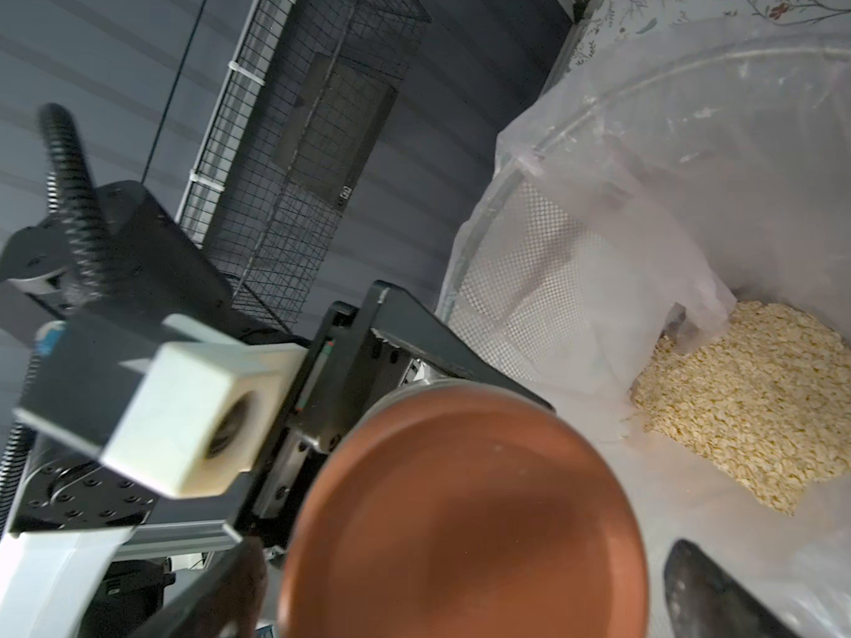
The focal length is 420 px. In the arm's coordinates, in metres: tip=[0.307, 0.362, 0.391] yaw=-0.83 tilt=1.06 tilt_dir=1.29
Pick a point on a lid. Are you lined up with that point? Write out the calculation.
Lid: pixel (468, 572)
Where the gripper would land if lowered straight down: (471, 564)
Gap right in the picture ≈ 0.008 m
Gap up in the picture ≈ 0.000 m
Picture right, in the arm's axes = (cos(yaw), sin(yaw)) = (cos(-0.83), sin(-0.83)) = (0.675, -0.738)
Picture up, in the arm's axes = (-sin(yaw), cos(yaw)) = (0.738, 0.675)
Move = gap right × picture right + gap up × picture up = 0.008 × (0.675, -0.738) + 0.000 × (0.738, 0.675) = (0.005, -0.006) m
New position = tip + move = (0.307, 0.362) + (0.005, -0.006) = (0.312, 0.356) m
Distance to move = √(0.005² + (-0.006)²) = 0.008 m
Lined up (within 0.02 m)? 0.008 < 0.02, so yes
